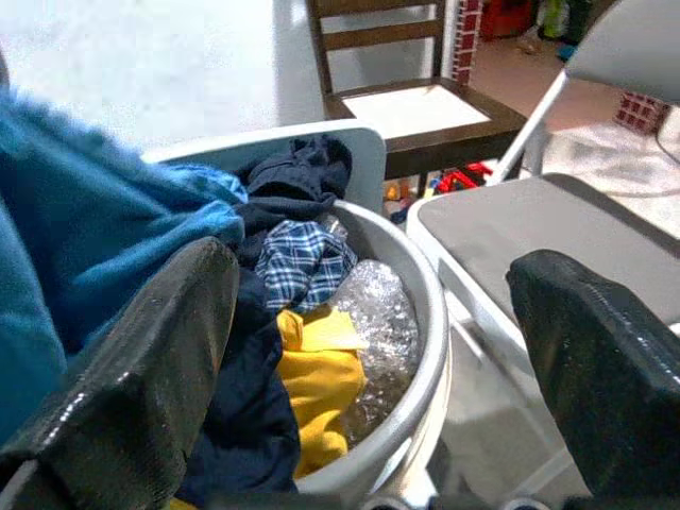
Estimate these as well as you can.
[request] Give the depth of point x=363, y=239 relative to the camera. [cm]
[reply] around 46.1cm
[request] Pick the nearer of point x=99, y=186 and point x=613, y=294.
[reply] point x=613, y=294
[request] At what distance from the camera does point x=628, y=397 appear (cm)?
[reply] around 6.4cm
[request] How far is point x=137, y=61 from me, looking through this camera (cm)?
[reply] around 109.6cm
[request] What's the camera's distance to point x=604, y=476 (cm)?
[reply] around 7.1cm
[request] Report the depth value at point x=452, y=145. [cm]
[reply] around 92.9cm
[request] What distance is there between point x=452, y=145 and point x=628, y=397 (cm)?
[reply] around 92.2cm
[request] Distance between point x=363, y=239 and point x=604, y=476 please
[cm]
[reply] around 39.4cm
